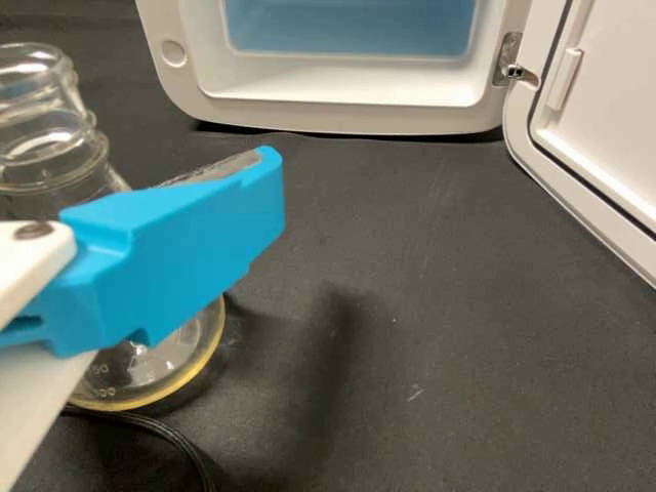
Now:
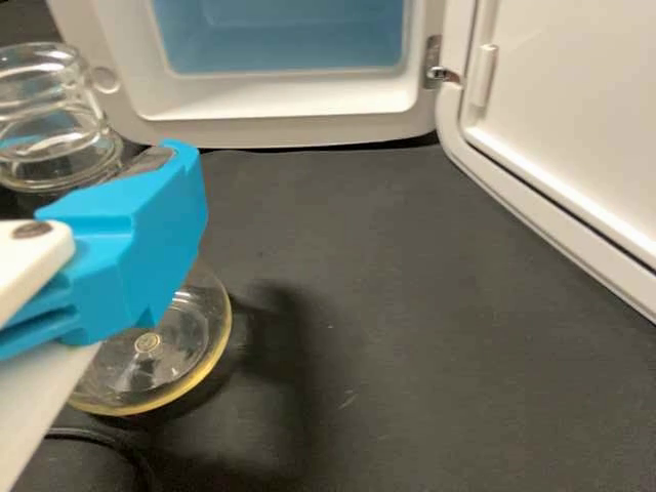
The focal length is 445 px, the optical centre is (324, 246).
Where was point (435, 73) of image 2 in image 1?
[509, 71]
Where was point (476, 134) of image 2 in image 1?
[546, 137]
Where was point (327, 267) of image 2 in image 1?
[388, 260]
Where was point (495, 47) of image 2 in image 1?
[581, 52]
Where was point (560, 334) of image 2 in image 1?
[624, 348]
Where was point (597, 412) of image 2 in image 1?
out of view
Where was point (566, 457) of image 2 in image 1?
[628, 470]
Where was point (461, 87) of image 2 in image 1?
[537, 88]
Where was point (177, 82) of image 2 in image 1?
[238, 59]
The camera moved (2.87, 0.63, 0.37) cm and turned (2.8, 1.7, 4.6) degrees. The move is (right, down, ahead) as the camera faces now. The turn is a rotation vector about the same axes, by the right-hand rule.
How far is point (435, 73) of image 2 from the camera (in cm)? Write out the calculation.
Same point in image 1: (509, 71)
Lens distortion: small
Corrected for the turn = (509, 71) rotated by (-2.8, -1.7, -4.6) degrees = (477, 84)
Parallax in x = 477 - 435 = 42 px
Pixels from centre = 477 - 324 = 153 px
Depth = (focal length * move right - pixels from centre * move ahead) / parallax = (445 * 2.87 - 153 * 0.37) / 42 = (1277.15 - 56.61) / 42 = 1220.54 / 42 = 29.1 cm
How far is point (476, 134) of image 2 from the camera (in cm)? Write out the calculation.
Same point in image 1: (546, 137)
Lens distortion: small
Corrected for the turn = (546, 137) rotated by (-2.8, -1.7, -4.6) degrees = (519, 145)
Parallax in x = 519 - 476 = 43 px
Pixels from centre = 519 - 324 = 195 px
Depth = (focal length * move right - pixels from centre * move ahead) / parallax = (445 * 2.87 - 195 * 0.37) / 43 = (1277.15 - 72.15) / 43 = 1205 / 43 = 28.0 cm
